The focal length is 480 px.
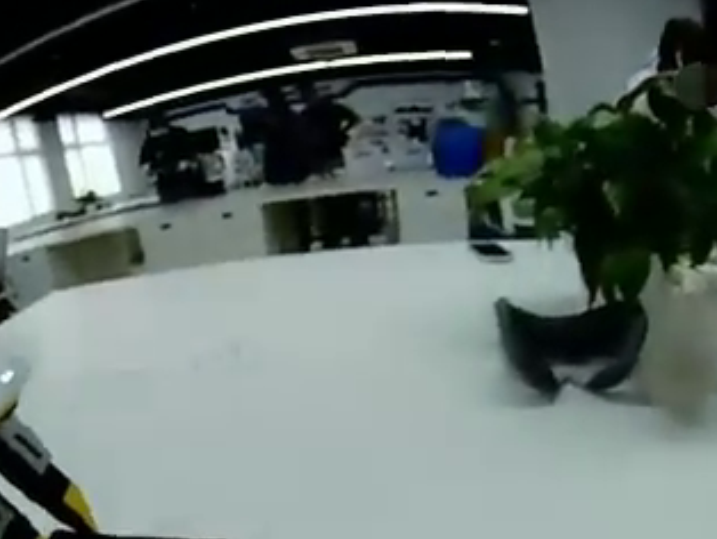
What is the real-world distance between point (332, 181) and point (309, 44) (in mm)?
2238

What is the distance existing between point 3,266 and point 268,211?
1430mm

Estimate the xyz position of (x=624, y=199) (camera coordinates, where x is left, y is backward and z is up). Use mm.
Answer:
(-259, -413, 79)

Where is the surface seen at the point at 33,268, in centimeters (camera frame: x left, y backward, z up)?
(191.5, -242.2, 8.6)

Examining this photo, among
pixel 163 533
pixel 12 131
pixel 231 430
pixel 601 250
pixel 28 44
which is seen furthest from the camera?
pixel 12 131

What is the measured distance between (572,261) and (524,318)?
0.498m

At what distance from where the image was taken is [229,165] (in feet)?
11.046

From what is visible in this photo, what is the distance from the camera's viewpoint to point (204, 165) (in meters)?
3.302

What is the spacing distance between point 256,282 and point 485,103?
13.134 ft

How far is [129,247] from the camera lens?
291.8 cm

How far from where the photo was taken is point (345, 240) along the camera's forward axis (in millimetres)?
3022

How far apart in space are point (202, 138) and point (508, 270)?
3.080m

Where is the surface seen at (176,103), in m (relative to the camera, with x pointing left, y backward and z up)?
(1.687, -4.415, 1.734)

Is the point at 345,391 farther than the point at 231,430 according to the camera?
Yes

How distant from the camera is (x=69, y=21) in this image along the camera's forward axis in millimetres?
2820

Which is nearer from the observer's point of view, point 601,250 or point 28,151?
point 601,250

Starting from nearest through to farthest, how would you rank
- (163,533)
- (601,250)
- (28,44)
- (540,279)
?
(163,533) < (601,250) < (540,279) < (28,44)

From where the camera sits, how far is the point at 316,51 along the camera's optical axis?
4.427 m

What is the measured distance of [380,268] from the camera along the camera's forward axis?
93.9 cm

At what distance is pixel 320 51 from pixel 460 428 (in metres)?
4.642

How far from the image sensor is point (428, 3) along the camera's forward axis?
144.77 inches

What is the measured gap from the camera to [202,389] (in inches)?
20.43

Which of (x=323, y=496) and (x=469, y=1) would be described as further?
(x=469, y=1)
